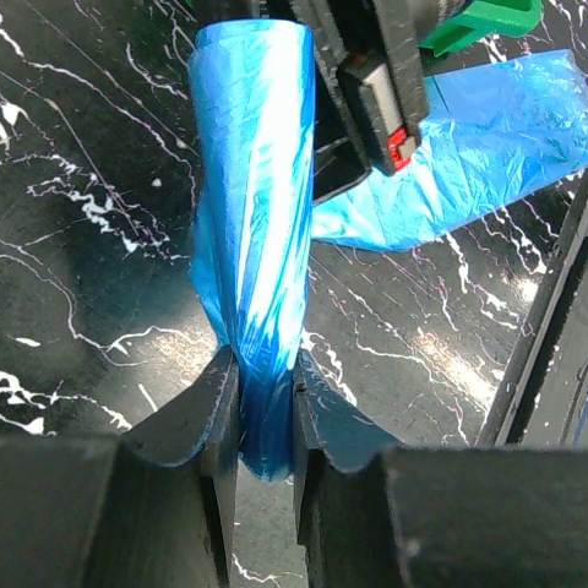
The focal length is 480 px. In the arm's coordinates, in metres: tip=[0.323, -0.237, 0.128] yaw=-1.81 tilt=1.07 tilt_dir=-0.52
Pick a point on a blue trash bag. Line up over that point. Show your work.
Blue trash bag: at (251, 67)
Where the gripper would land: (167, 360)
Offset right in the picture ≈ -0.025 m (measured parallel to the ground, though from here the point appears right of the landing spot)
Offset up in the picture ≈ 0.068 m
Picture right, in the arm's axes = (cos(yaw), sin(yaw)) = (cos(-1.81), sin(-1.81)) = (-0.237, -0.972)
Picture up, in the arm's axes = (-sin(yaw), cos(yaw)) = (0.972, -0.237)
Move = offset right × picture right + offset up × picture up = -0.025 × (-0.237, -0.972) + 0.068 × (0.972, -0.237) = (0.072, 0.008) m
New position = tip + move = (0.323, -0.237) + (0.072, 0.008) = (0.395, -0.229) m
Length of the move = √(0.072² + 0.008²) = 0.072 m
Lined up before moving (within 0.02 m)? 0.072 ≥ 0.02, so no
